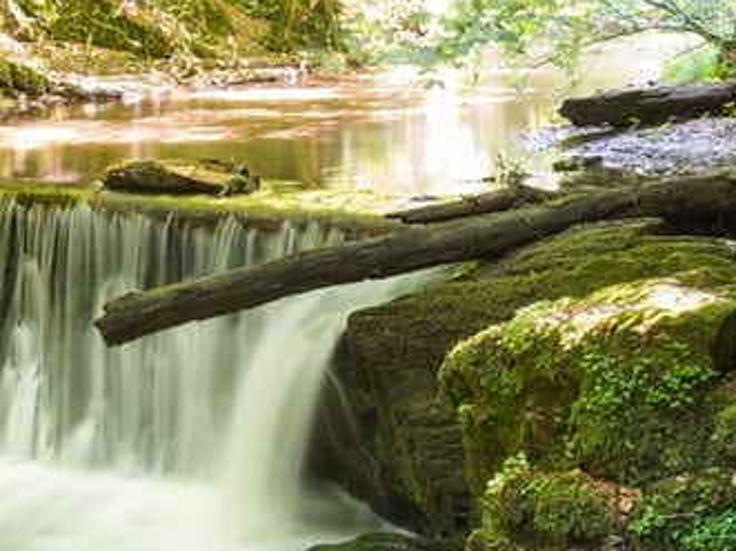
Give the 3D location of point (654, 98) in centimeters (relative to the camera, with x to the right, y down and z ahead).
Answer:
(326, -203, 1253)

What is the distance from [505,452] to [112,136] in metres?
9.34

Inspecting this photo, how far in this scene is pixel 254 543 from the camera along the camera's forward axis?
238 inches

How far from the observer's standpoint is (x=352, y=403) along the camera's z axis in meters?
6.10

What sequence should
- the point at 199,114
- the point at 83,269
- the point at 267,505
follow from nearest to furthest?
the point at 267,505 < the point at 83,269 < the point at 199,114

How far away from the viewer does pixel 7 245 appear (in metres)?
8.15

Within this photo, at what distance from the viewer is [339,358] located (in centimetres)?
622

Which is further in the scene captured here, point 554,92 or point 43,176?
point 554,92

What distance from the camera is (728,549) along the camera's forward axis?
337 cm

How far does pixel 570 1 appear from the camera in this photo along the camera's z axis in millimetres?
6423

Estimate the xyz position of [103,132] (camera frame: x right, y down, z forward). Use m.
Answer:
(-3.27, -1.77, 13.01)

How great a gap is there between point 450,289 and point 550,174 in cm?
461

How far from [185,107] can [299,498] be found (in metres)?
11.0

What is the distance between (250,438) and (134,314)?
1.59 metres

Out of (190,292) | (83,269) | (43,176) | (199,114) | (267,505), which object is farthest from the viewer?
(199,114)

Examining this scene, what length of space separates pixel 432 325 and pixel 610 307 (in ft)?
4.06

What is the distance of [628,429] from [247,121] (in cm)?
1130

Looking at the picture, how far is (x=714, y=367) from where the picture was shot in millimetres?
3989

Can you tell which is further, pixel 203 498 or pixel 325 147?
pixel 325 147

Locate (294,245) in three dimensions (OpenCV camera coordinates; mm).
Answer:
(-501, -204, 7226)

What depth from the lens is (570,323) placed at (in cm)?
432

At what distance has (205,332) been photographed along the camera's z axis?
23.2 ft

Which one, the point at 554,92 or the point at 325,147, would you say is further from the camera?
the point at 554,92
